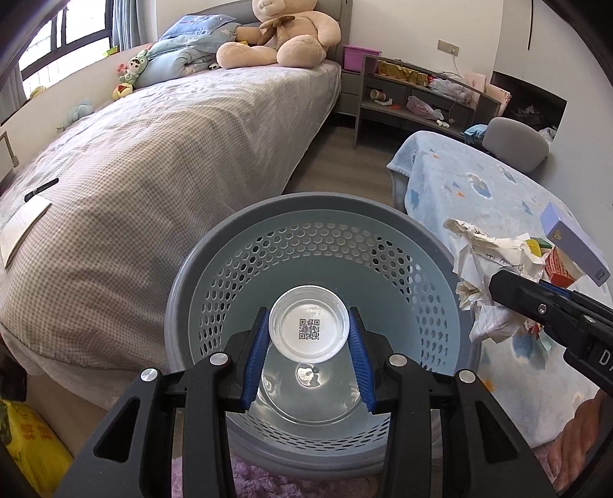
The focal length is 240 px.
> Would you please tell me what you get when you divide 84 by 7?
12
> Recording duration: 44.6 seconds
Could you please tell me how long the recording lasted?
44.6 seconds
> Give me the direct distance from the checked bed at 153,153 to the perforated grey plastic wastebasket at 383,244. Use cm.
In the real scene, the checked bed at 153,153 and the perforated grey plastic wastebasket at 383,244 are separated by 35.7 centimeters, point to point.
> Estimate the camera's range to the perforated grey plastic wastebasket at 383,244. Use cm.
As far as I can tell, the perforated grey plastic wastebasket at 383,244 is 26.5 centimeters from the camera.
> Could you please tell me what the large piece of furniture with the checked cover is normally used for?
Sleeping or resting
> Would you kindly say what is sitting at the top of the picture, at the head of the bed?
It is a large teddy bear.
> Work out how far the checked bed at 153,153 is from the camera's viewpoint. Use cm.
Seen from the camera, the checked bed at 153,153 lies at a depth of 27.7 centimeters.
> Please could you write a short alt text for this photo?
A robot gripper holds a white round object with a printed code over a grey perforated basket in a bedroom.
